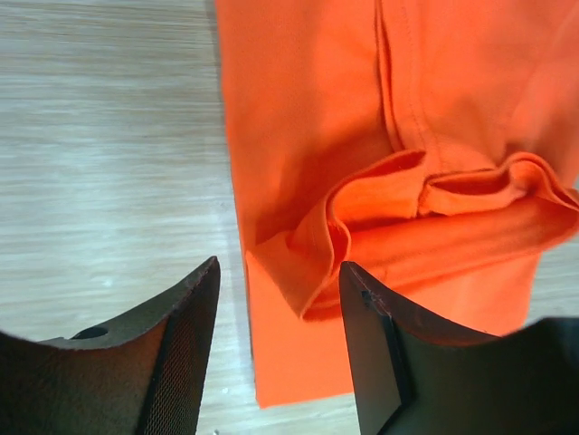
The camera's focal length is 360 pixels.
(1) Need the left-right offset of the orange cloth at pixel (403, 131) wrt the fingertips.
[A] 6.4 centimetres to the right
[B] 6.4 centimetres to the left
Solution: [A]
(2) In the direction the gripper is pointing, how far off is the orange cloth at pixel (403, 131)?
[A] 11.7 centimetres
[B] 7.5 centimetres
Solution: [B]
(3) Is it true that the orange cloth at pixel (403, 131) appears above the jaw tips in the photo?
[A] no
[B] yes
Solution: [B]
